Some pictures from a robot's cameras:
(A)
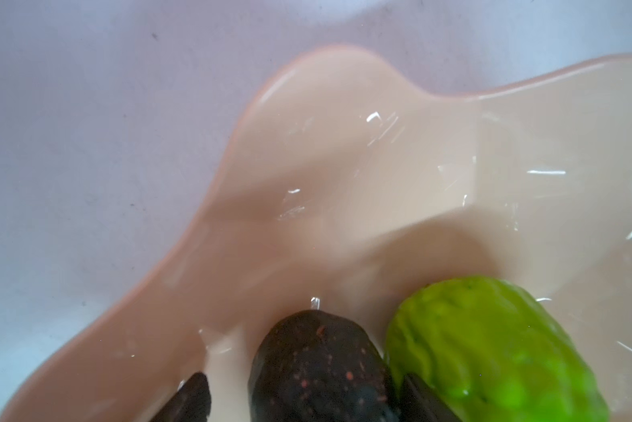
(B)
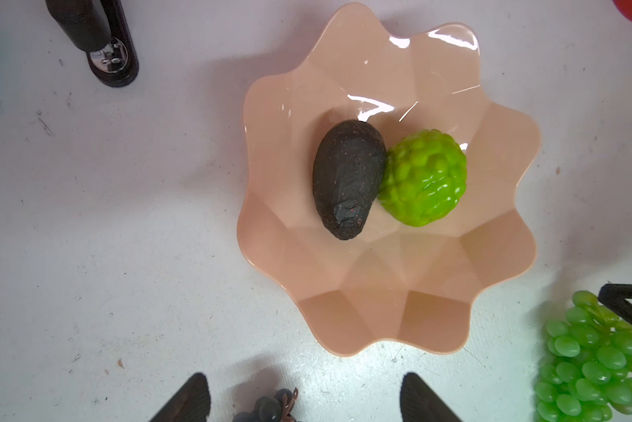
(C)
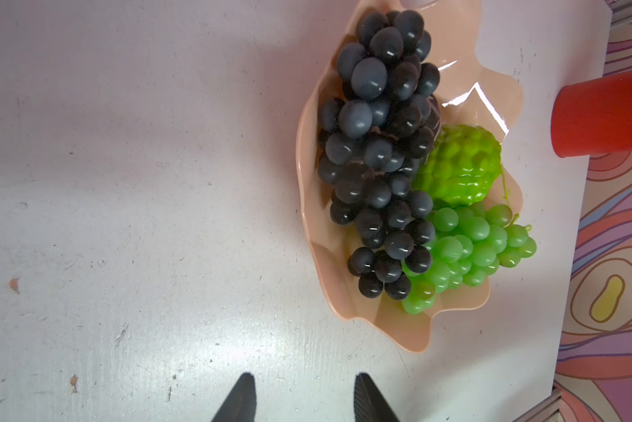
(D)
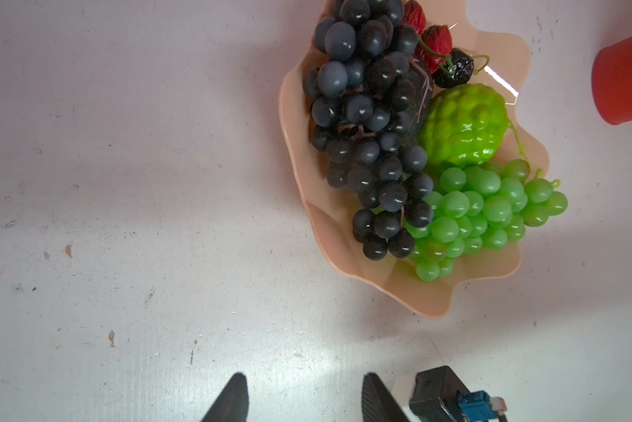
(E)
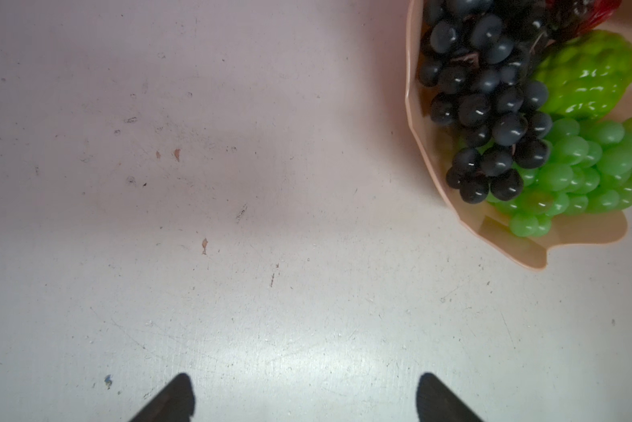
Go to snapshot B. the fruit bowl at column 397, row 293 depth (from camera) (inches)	9.7
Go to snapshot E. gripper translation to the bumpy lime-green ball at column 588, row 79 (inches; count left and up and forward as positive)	(-8.1, 3.8, 6.1)
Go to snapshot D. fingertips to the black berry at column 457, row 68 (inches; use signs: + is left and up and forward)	(-5.1, 4.1, 7.6)
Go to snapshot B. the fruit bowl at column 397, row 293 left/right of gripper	right
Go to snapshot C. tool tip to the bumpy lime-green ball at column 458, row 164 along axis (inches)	5.8
